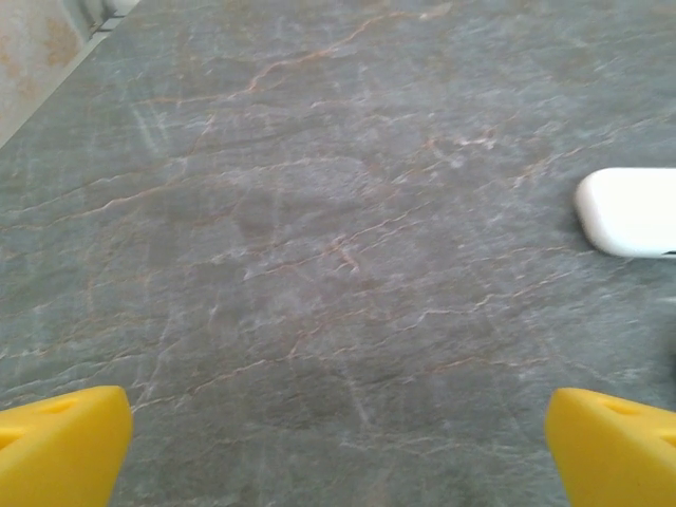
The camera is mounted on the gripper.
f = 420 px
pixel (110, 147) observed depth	25.5 centimeters
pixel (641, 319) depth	16.2 centimeters
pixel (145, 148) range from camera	25.2 centimeters
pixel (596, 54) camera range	28.2 centimeters
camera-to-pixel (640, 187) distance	17.8 centimeters
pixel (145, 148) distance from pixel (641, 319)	26.8 centimeters
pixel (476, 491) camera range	13.1 centimeters
